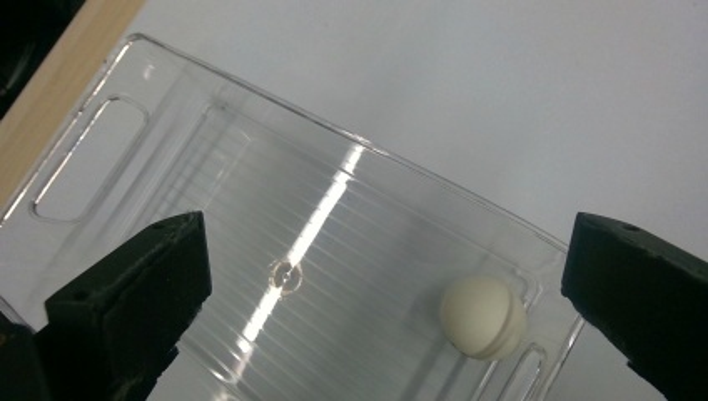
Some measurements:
- Measured side to side, is the white ball at 483,316 larger than 9 centimetres? (yes/no)
- No.
- What's the depth of the white ball at 483,316 in this frame? Round it.
- Roughly 17 centimetres.
